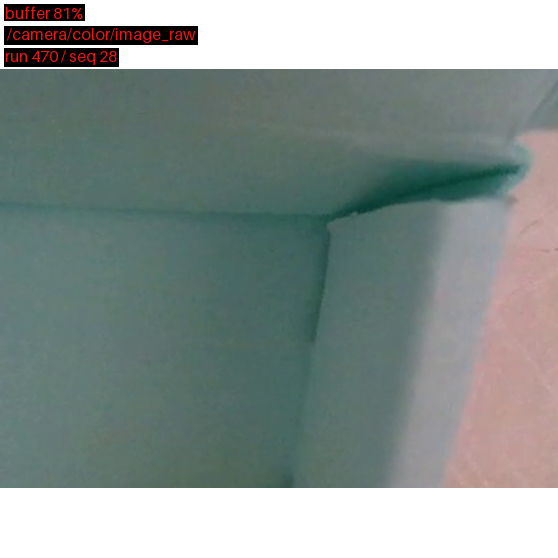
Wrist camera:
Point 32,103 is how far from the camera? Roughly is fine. Around 8 cm
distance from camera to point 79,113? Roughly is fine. Around 8 cm
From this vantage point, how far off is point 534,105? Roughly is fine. Around 10 cm
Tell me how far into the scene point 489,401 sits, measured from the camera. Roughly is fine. Around 10 cm
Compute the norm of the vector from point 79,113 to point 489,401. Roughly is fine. Around 7 cm
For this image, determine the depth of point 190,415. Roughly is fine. Around 8 cm
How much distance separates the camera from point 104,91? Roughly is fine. Around 8 cm
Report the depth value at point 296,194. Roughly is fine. Around 9 cm
